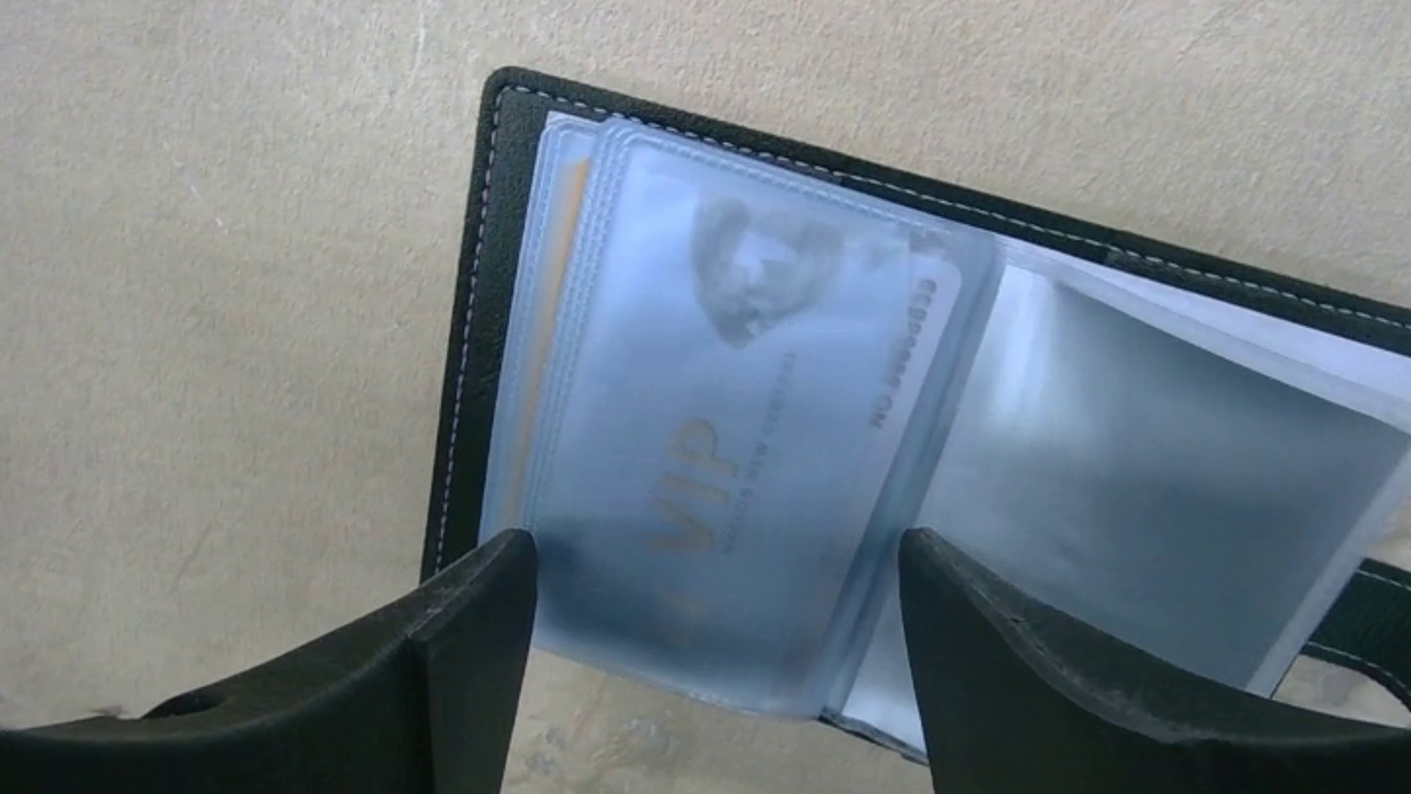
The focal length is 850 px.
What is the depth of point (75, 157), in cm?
15.0
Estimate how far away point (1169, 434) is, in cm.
12.7
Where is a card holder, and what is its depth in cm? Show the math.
Location: (1173, 476)
Opposite edges: (452, 339), (1340, 582)
Apparent size = √((1340 - 452)² + (582 - 339)²) = 921 px
Actual size ≈ 15.0 cm
Distance from the camera = focal length · actual size / apparent size = 850 · 15.0 / 921 = 13.8 cm
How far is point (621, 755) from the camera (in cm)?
18.1
